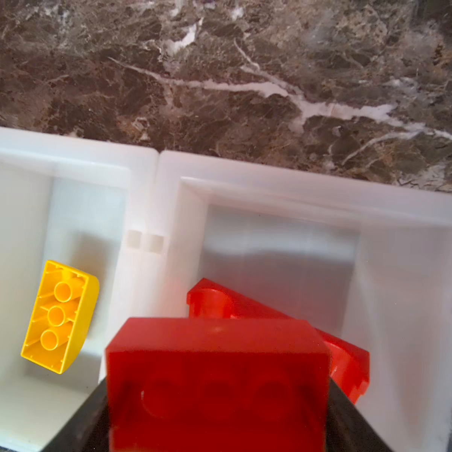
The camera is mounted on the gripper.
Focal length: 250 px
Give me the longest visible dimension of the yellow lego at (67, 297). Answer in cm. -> Looks like 6.3 centimetres.
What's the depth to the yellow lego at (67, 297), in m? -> 0.165 metres.
